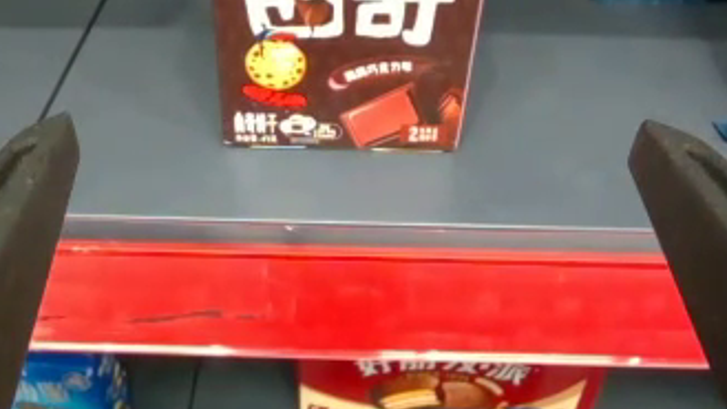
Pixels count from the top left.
By how much does the camera's distance to the surface at [153, 71] exceed its distance to the surface at [93, 228]? Around 2.9 in deeper.
Camera-to-surface at [202, 131] range? 11.7 in, roughly.
What's the depth of the surface at [230, 124] in this frame? It's 11.2 in away.
